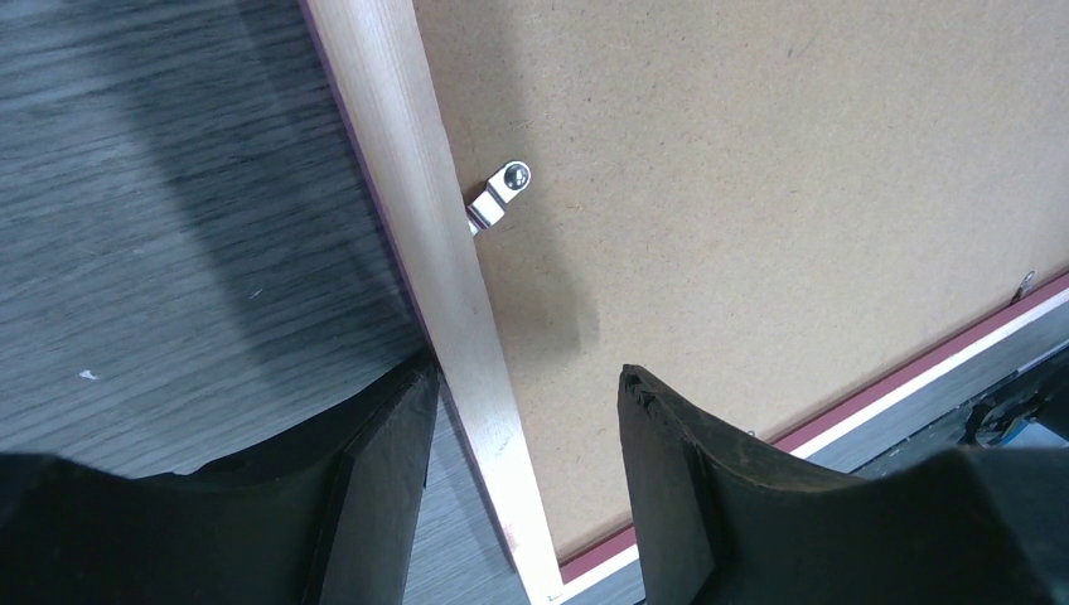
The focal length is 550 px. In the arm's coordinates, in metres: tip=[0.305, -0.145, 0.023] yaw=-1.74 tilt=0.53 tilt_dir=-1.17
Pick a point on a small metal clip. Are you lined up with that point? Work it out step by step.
Small metal clip: pixel (501, 197)
Where the gripper would land: (507, 349)
Offset right in the image ≈ -0.001 m
Offset up in the image ≈ 0.048 m
Image right, in the arm's axes = (cos(yaw), sin(yaw)) = (cos(-1.74), sin(-1.74)) = (-0.168, -0.986)
Image up, in the arm's axes = (-sin(yaw), cos(yaw)) = (0.986, -0.168)
Move = offset right · image right + offset up · image up = -0.001 · (-0.168, -0.986) + 0.048 · (0.986, -0.168) = (0.047, -0.007) m
Goal = tip + move = (0.305, -0.145) + (0.047, -0.007) = (0.352, -0.152) m
Length of the move = √(0.047² + (-0.007)²) = 0.048 m
Lined up (within 0.02 m)? 0.048 ≥ 0.02, so no
